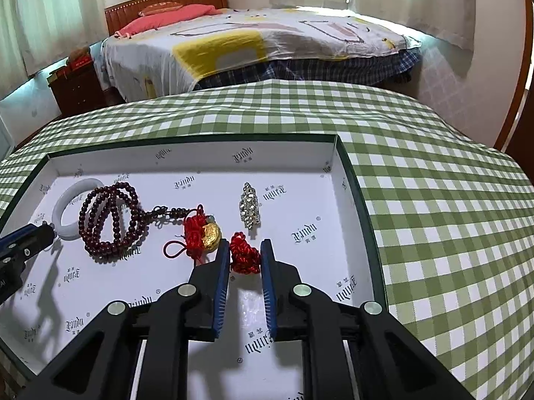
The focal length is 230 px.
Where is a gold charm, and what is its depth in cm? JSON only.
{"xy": [211, 237], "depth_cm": 14.4}
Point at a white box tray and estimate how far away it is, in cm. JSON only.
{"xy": [189, 158], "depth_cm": 19.7}
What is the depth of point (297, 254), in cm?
14.1
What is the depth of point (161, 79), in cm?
47.2
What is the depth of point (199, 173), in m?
0.200
